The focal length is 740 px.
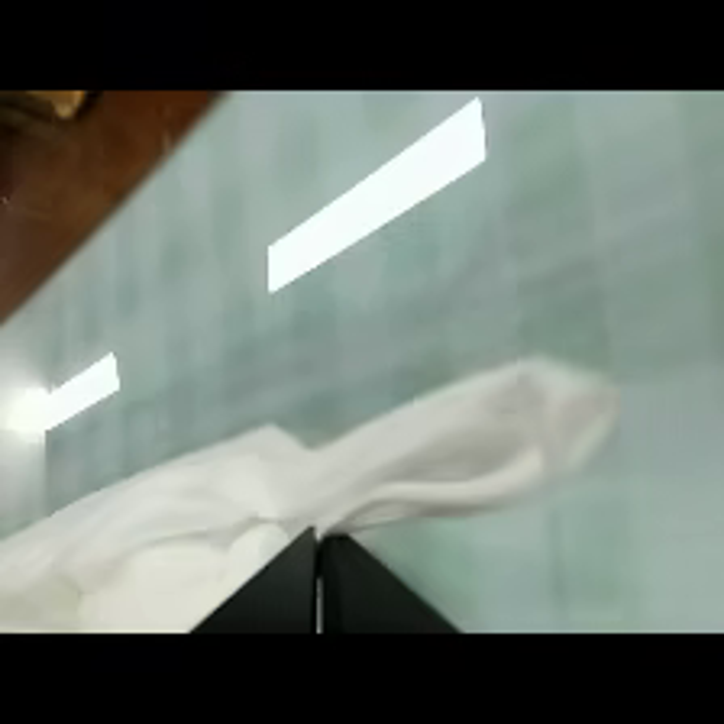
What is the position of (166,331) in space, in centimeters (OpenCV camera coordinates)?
(-10.8, -5.3, 54.1)

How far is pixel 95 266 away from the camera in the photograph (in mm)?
652

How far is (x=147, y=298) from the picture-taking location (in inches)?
22.39

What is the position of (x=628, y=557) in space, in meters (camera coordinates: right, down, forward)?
(0.111, 0.055, 0.263)

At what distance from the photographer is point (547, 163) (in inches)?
11.35

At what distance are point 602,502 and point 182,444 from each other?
1.021 feet

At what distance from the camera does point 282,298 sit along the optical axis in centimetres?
42.8

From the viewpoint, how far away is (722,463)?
9.43 inches

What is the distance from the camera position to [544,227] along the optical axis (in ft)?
0.95

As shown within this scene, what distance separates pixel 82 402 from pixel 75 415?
1.8 cm

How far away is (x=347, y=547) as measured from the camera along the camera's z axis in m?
0.18

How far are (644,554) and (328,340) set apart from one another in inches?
7.62

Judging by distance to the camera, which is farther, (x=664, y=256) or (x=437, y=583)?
(x=437, y=583)

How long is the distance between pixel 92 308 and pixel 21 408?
191 mm

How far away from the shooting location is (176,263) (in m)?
0.53

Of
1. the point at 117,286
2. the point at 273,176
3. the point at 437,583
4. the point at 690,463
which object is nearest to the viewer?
the point at 690,463

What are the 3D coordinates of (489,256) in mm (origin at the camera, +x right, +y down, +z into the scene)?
(74, -61, 311)

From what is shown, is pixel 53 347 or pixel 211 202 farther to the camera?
pixel 53 347

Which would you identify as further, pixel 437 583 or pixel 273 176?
pixel 273 176

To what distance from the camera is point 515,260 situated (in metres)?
0.30

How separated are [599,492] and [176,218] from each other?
375 mm

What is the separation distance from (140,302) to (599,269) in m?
0.39

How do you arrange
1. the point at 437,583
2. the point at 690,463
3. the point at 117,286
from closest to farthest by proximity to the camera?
1. the point at 690,463
2. the point at 437,583
3. the point at 117,286
